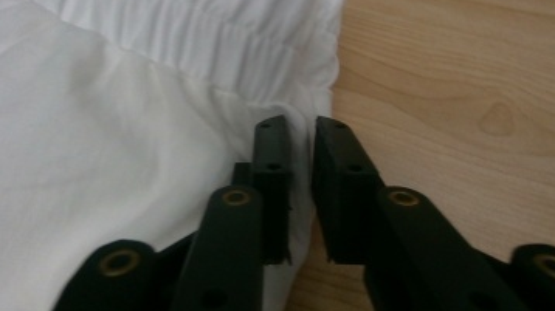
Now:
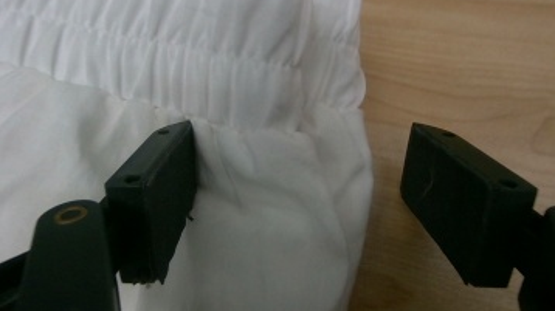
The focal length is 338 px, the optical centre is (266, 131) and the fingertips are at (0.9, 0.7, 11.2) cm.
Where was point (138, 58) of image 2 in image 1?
[142, 9]
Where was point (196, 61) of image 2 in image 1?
[206, 24]
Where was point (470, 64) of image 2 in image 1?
[438, 51]
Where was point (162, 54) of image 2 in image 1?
[167, 10]
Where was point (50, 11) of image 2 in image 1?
out of view
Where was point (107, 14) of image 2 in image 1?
out of view
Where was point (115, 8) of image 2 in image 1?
out of view
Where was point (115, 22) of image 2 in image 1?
out of view
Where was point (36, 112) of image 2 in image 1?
[36, 47]
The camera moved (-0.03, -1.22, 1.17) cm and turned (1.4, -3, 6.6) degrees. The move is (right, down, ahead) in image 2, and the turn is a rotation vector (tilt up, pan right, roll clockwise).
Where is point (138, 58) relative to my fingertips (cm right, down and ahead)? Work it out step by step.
Match in image 1: (142, 9)
Lens distortion: small
Without the rotation = (142, 9) rotated by (-1.4, 3, -6.6) degrees = (150, 34)
Disparity in y = 34 - 58 = -24 px
Pixels from centre = 34 - 131 = -97 px
Depth = (focal length * move down - pixels from centre * move ahead) / disparity = (338 * (-1.22) - (-97) * 1.17) / (-24) = (-412.36 - (-113.49)) / (-24) = -298.87 / (-24) = 12.5 cm
Right of the camera = (x - centre x) * depth / focal length = (138 - 266) * 12.5 / 338 = -4.7 cm
Down from the camera = (y - centre y) * depth / focal length = (58 - 131) * 12.5 / 338 = -2.7 cm
From the fingertips = (right, down, depth) - fingertips = (-4.7, -2.7, 12.5) - (0.9, 0.7, 11.2) = (-5.6, -3.4, 1.3) cm
If I closed now, would that point be between the fingertips? no
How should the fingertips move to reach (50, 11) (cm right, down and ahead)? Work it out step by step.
Match in image 1: out of view, so can't triangulate
Estimated depth: about 13.2 cm
Right of the camera = (x - centre x) * depth / focal length = (50 - 266) * 13.2 / 338 = -8.4 cm
Down from the camera = (y - centre y) * depth / focal length = (11 - 131) * 13.2 / 338 = -4.7 cm
From the fingertips = (right, down, depth) - fingertips = (-8.4, -4.7, 13.2) - (0.9, 0.7, 11.2) = (-9.3, -5.4, 2.0) cm
If I closed now, would that point be between the fingertips? no
